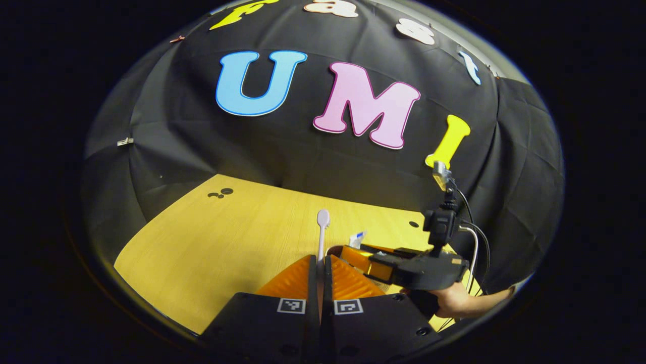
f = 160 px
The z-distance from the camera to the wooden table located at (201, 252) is 27.8 centimetres.
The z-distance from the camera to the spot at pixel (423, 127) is 49.5 centimetres.
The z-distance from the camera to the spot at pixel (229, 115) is 46.6 centimetres.
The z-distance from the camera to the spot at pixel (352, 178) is 63.1 centimetres.
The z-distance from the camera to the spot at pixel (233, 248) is 33.1 centimetres.
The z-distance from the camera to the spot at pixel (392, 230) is 55.7 centimetres.
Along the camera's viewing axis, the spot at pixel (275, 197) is 59.6 centimetres out.
